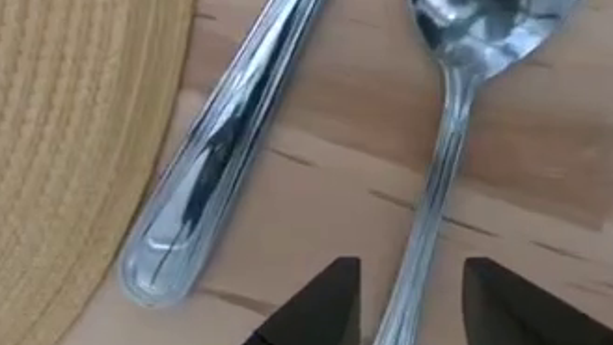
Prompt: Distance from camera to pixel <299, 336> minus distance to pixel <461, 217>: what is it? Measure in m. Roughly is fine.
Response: Something like -0.07 meters.

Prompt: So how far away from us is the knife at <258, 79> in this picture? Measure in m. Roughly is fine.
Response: Somewhere near 0.14 meters.

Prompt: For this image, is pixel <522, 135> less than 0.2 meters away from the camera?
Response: yep

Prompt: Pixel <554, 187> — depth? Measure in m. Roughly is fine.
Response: 0.14 meters from the camera.

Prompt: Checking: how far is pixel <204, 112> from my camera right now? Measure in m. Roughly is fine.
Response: Depth: 0.15 meters.

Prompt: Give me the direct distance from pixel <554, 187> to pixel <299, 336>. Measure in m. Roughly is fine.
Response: My estimate is 0.09 meters.

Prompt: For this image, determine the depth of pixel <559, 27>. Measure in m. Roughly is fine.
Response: Approximately 0.13 meters.

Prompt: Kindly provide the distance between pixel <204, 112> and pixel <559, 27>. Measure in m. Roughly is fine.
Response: I'd say 0.09 meters.

